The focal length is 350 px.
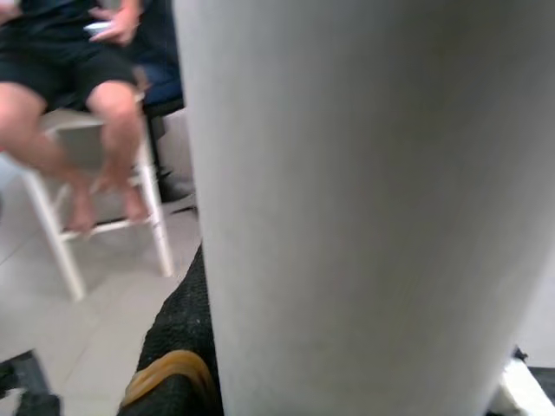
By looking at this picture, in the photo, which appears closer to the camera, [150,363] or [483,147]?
[483,147]

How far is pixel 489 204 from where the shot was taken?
0.145ft

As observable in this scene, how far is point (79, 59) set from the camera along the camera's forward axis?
895mm

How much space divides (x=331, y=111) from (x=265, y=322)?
3.4 cm

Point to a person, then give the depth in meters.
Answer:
(79, 96), 0.904 meters

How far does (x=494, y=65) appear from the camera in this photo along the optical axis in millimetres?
39

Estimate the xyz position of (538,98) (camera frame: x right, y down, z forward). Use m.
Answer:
(0.029, -0.012, 0.040)

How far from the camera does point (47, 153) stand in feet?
2.971

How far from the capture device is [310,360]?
0.055 meters

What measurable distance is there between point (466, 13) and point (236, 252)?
4.1 cm

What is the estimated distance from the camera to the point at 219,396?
0.214 feet

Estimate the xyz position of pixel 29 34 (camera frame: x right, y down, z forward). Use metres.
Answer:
(-0.633, -0.421, 0.871)

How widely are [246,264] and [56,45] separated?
1.086m

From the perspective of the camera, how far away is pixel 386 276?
48mm

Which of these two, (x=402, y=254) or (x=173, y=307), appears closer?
(x=402, y=254)

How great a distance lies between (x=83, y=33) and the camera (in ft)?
2.928

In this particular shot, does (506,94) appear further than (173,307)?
No

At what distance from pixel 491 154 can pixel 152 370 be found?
0.063m
